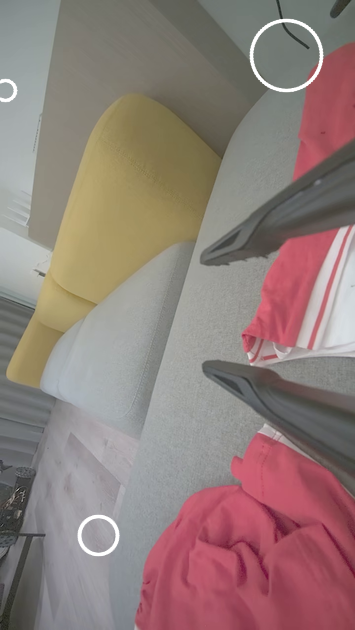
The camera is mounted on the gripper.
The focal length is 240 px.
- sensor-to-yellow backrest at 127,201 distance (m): 0.714
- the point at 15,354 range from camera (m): 2.458
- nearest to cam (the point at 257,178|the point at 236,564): point at 236,564
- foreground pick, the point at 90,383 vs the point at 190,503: point at 190,503
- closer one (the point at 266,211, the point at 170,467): point at 266,211
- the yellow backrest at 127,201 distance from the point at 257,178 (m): 0.455
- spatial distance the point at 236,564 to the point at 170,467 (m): 0.149
